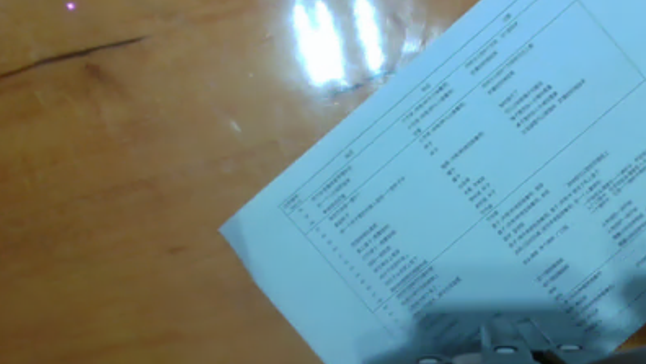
camera range to point 260,198: 448 mm
sensor-to-point 428,77 distance: 437 mm
camera range to point 185,252: 456 mm
